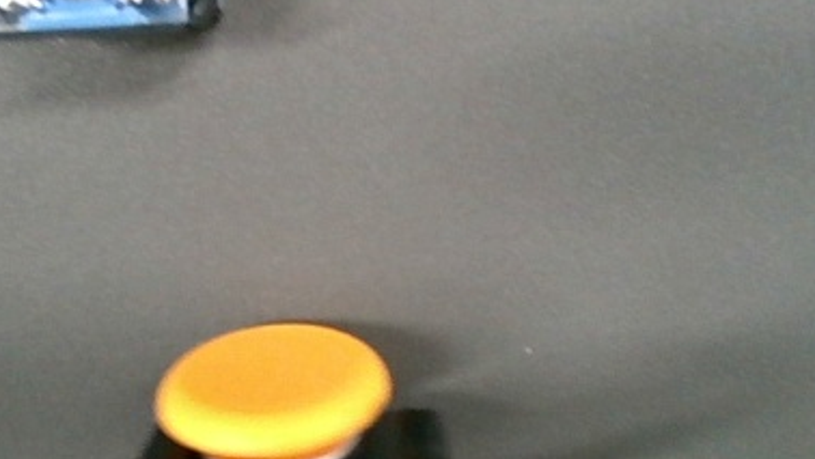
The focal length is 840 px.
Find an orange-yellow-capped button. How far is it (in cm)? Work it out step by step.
Position in the image: (268, 397)
Opposite edges: (166, 431), (381, 360)
Apparent size = √((381 - 166)² + (431 - 360)²) = 226 px
Physical size ≈ 3.8 cm
Distance = focal length × physical size / apparent size = 840 × 3.8 / 226 = 14.1 cm
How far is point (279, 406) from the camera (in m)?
0.134
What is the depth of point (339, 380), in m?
0.140
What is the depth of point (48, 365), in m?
0.168
